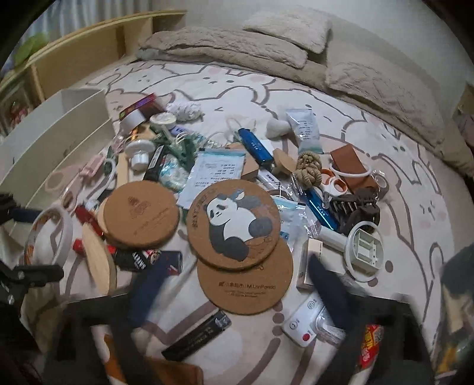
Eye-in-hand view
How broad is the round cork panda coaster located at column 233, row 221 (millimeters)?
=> About 96 millimeters.
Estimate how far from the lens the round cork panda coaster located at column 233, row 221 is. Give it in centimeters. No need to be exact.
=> It's about 19 centimeters away.
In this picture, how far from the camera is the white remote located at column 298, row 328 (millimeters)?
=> Roughly 149 millimeters.
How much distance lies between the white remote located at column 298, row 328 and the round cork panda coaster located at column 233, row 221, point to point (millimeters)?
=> About 134 millimeters, straight-line.
